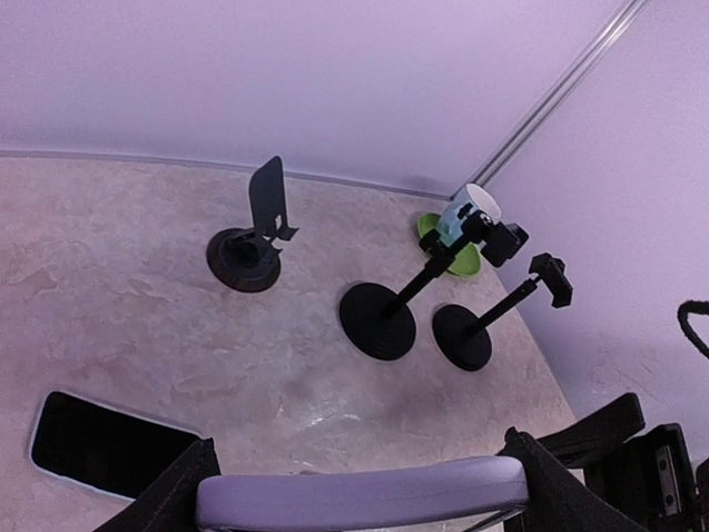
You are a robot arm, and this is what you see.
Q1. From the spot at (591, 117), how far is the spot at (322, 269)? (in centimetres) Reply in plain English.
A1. Close to 62.6 cm.

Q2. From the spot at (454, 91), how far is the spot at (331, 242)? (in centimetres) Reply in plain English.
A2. Close to 34.9 cm.

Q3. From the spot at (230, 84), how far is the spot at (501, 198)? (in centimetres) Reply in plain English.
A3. Close to 63.8 cm.

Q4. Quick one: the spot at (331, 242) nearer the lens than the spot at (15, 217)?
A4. no

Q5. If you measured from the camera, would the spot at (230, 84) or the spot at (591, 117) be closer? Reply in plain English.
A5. The spot at (230, 84) is closest.

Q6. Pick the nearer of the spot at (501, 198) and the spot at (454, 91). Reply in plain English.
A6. The spot at (454, 91) sits closer.

